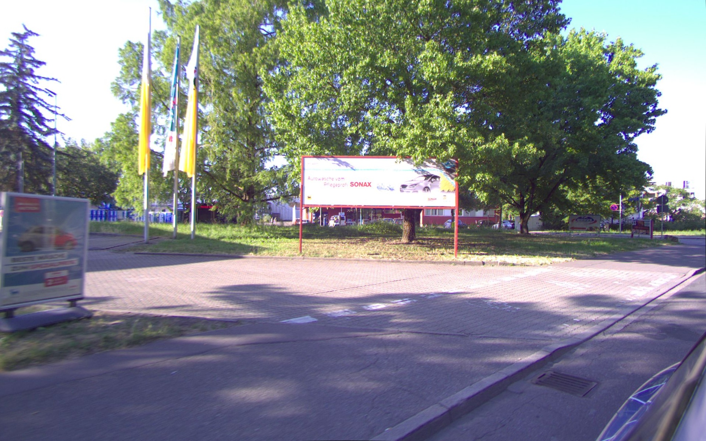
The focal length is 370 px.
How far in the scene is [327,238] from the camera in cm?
1711

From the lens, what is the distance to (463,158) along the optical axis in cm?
1208

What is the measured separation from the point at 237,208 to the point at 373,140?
7.74m

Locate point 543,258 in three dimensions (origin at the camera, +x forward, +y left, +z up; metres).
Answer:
(11.57, -6.18, -1.27)

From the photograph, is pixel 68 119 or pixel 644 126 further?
pixel 68 119

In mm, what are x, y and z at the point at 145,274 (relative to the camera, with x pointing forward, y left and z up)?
(8448, 4708, -1294)

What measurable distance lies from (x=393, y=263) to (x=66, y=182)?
29537 mm

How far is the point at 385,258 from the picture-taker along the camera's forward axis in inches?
446

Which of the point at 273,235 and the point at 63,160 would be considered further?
the point at 63,160

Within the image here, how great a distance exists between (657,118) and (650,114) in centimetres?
46

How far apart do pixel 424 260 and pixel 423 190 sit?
221 cm

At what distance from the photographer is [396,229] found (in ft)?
72.7

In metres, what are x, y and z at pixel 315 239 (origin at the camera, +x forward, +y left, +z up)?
(16.04, 1.44, -1.00)

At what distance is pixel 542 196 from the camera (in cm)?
2278

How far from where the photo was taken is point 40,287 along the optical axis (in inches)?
172

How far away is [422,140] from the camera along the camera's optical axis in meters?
10.7

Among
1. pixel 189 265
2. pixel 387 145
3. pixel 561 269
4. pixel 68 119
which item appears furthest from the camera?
pixel 68 119

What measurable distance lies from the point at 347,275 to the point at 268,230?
9.68m

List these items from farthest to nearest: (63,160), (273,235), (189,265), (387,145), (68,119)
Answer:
(63,160) > (68,119) > (273,235) > (387,145) > (189,265)

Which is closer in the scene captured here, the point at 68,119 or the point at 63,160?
the point at 68,119

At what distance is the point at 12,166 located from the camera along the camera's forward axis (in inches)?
889

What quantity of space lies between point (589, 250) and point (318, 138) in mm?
11134

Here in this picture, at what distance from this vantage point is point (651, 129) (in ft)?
62.5
